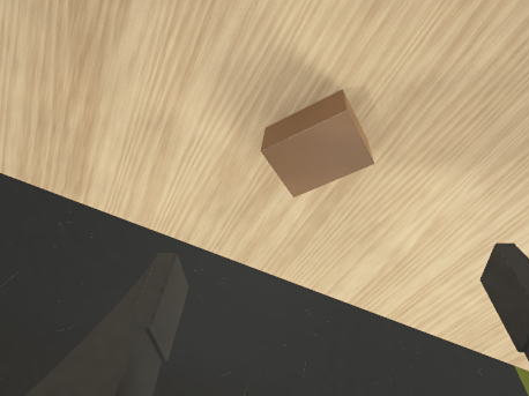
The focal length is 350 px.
**Question:** Please estimate how far the block lies ahead of the gripper tips along its pointing axis. Answer in cm. Tell me briefly.
**Answer:** Around 6.2 cm forward.

**Question:** Measured only along the gripper's pointing direction, how far away from the fingertips is pixel (103, 39) in cm? Tell me briefly.
**Answer:** Around 8.9 cm to go.

**Question:** Pixel (103, 39) left of the gripper? Write 1 for yes and 0 for no.
**Answer:** 1

**Question:** By how much, and which way, is the block off to the side of the gripper in cm? Tell me briefly.
**Answer:** 0.3 cm to the left, approximately.

